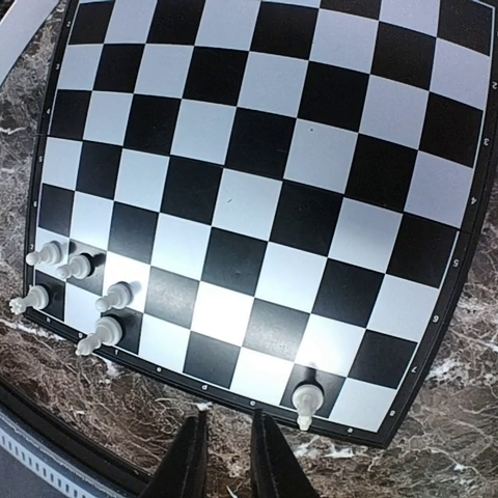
the chessboard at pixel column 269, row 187 left/right of gripper: right
the chessboard ahead of fingertips along the gripper's pointing direction: 112 mm
